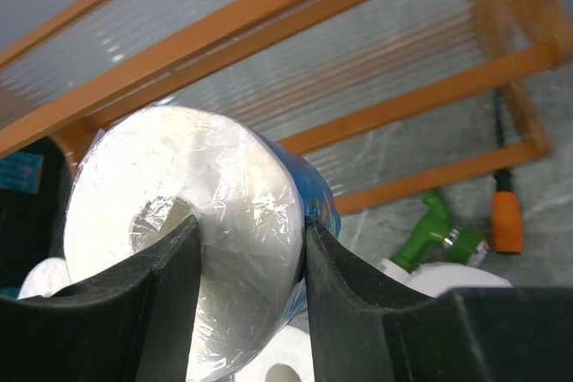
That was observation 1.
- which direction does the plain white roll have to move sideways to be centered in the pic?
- right
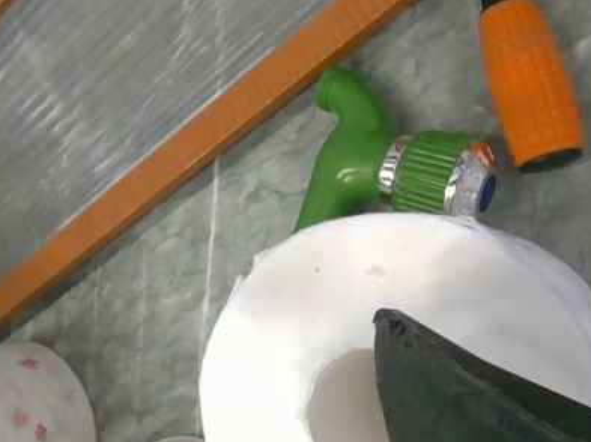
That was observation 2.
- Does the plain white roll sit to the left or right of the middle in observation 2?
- right
